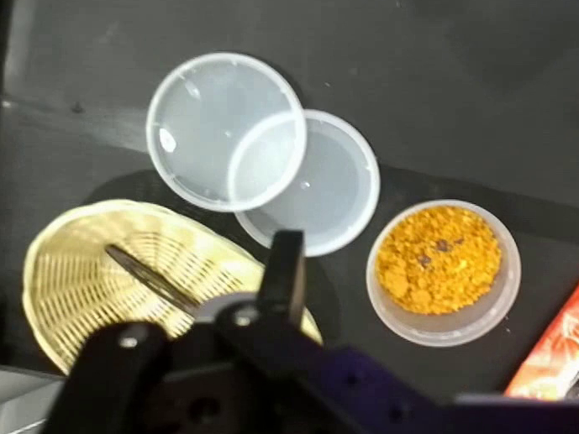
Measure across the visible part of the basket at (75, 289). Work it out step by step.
True size ≈ 15.5 cm
Opposite edges: (23, 307), (225, 237)
Size in the image = √((225 − 23)² + (307 − 237)²) = 214 px
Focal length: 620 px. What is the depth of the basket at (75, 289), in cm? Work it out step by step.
Distance = focal length × true size / size in the image = 620 × 15.5 / 214 = 44.9 cm
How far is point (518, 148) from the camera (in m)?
0.491
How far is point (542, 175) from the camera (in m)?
0.497
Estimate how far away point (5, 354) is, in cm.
50.3
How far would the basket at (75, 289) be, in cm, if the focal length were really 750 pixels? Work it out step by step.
Distance = focal length × true size / size in the image = 750 × 15.5 / 214 = 54.3 cm
